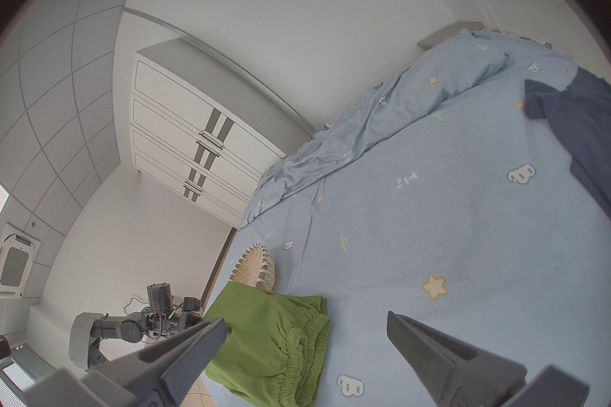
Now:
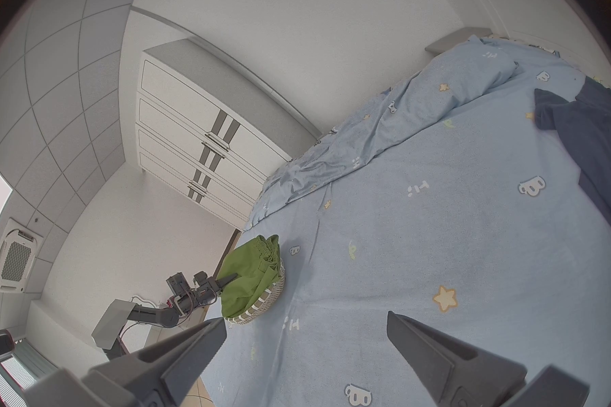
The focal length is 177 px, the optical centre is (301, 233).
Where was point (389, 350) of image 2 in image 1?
[379, 339]
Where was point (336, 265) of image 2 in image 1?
[327, 257]
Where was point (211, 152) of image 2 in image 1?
[206, 150]
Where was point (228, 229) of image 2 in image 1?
[225, 227]
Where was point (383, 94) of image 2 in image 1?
[375, 89]
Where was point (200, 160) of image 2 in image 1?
[195, 159]
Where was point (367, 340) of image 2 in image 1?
[358, 330]
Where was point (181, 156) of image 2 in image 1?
[176, 156]
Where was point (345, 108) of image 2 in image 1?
[338, 104]
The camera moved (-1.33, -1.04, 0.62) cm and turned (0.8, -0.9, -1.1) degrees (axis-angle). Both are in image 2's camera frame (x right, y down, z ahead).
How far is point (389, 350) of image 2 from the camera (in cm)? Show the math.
Match in image 1: (379, 339)
Lens distortion: too large to triangulate
Depth ~ 22.4 cm
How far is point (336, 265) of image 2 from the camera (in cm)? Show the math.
Match in image 1: (327, 257)
Lens distortion: small
Without the rotation = (327, 257) rotated by (-0.8, 0.9, 1.1) degrees = (329, 260)
Disparity in x = 329 - 336 = -7 px, too small to triangulate
Depth ~ 41.6 cm
